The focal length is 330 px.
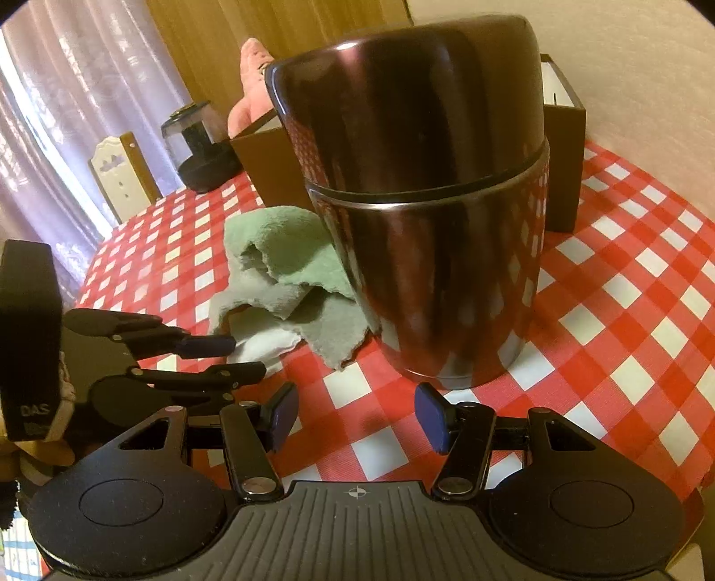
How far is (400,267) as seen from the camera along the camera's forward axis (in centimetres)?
13.0

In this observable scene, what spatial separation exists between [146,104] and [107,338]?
148.2 cm

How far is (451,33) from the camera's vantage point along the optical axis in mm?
64

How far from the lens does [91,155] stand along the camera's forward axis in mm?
1067

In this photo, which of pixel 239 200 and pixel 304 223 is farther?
pixel 239 200

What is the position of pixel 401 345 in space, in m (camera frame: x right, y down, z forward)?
(0.025, 0.019, 0.181)

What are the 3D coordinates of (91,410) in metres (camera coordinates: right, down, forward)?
(-0.131, 0.050, 0.122)

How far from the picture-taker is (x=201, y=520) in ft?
0.145

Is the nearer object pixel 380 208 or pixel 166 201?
pixel 380 208

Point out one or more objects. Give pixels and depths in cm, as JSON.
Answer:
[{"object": "glossy dark brown canister", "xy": [425, 223], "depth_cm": 10.9}, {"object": "tabletop", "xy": [626, 286], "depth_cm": 20.1}, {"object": "yellow drape", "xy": [214, 40], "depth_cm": 45.1}]

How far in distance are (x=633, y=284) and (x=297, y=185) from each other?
0.335m

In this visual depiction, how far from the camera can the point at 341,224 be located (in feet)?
0.418

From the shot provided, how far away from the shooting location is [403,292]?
14.1 centimetres

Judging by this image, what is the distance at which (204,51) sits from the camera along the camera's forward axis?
0.460 m

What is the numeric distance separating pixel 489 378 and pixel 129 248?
2.057 feet

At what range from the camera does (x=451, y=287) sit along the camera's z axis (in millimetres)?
133

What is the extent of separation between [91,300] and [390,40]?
0.606m
